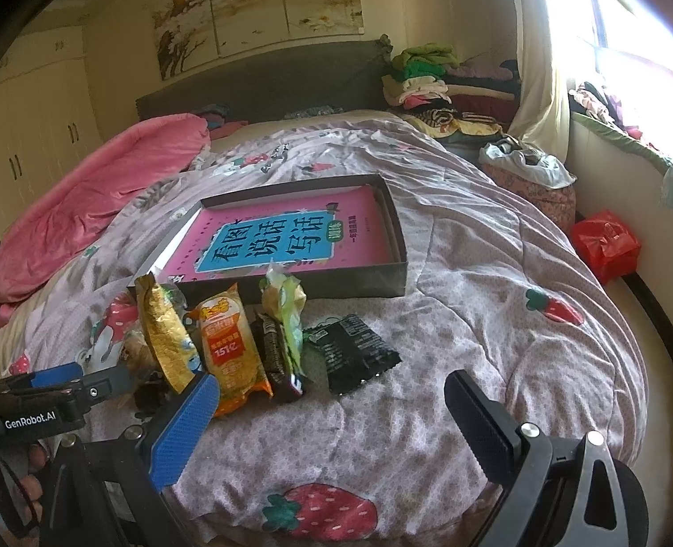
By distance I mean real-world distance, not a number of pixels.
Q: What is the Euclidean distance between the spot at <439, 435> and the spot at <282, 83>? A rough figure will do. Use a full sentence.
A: Measured point to point, the spot at <439, 435> and the spot at <282, 83> are 2232 mm apart.
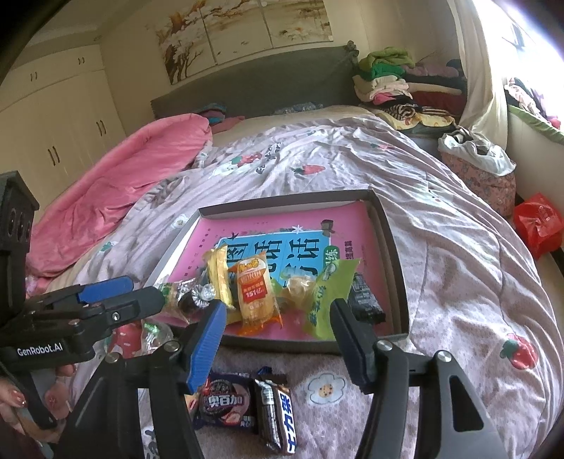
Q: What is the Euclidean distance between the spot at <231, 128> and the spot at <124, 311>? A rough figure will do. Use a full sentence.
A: Measured point to point, the spot at <231, 128> and the spot at <124, 311> are 1756 mm apart.
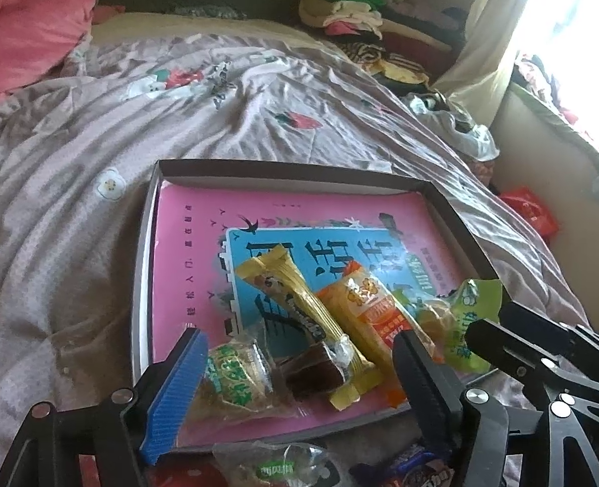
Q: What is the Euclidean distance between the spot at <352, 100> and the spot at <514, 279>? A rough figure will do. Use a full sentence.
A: Measured point to point, the spot at <352, 100> and the spot at <514, 279> are 472 mm apart.
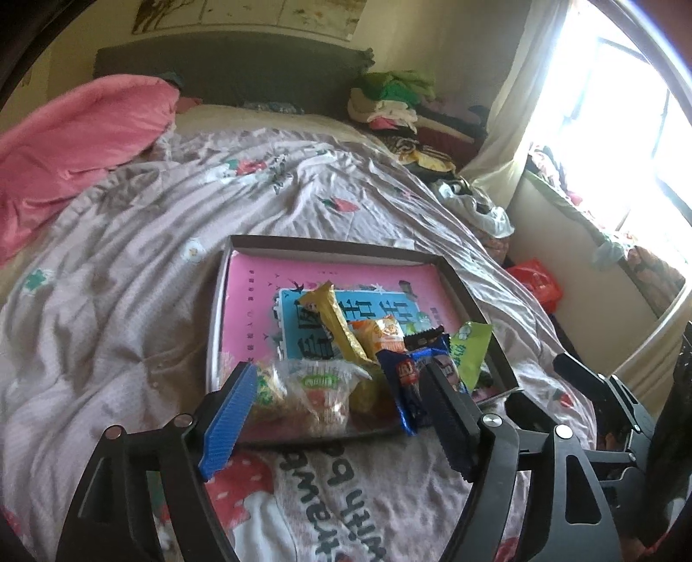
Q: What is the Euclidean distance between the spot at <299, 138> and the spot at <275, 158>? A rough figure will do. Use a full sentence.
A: Measured point to point, the spot at <299, 138> and the spot at <275, 158> are 280 mm apart.
